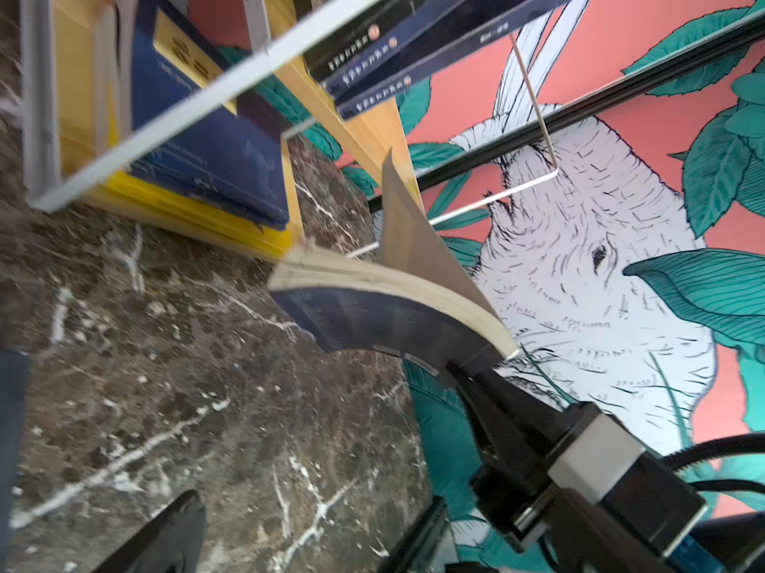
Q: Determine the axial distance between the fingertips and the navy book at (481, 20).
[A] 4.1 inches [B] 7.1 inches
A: B
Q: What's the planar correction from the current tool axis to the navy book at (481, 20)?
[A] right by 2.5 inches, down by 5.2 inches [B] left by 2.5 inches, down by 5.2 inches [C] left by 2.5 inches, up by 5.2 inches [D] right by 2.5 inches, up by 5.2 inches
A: D
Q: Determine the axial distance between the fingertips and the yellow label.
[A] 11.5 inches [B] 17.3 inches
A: A
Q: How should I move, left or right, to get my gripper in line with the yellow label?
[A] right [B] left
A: B
